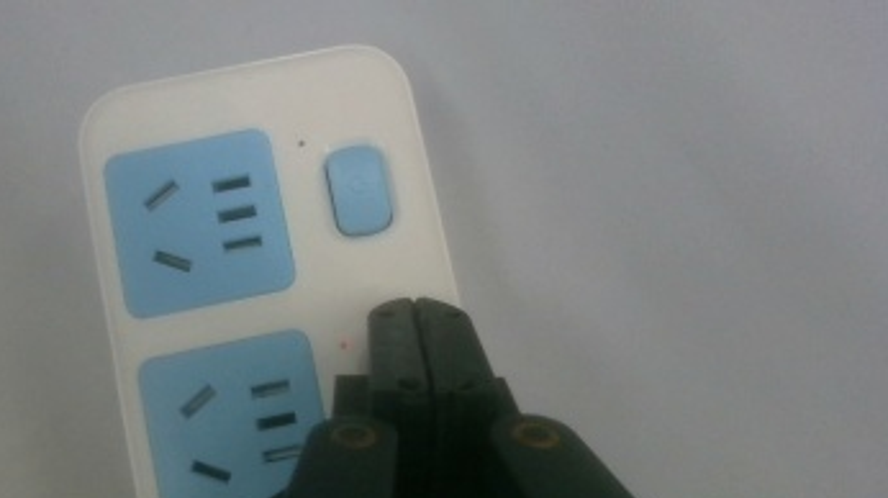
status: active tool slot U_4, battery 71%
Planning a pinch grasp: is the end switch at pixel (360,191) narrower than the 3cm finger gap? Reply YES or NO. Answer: YES.
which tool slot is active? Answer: The active tool slot is U_4.
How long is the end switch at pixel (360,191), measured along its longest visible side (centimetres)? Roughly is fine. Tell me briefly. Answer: Roughly 2cm at its longest.
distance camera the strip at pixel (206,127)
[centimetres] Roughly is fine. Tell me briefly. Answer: About 11cm from the camera.
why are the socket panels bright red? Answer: The socket panels are light blue, not red.
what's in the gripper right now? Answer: Nothing, the jaws look closed and empty.
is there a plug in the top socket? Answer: No, it's empty.
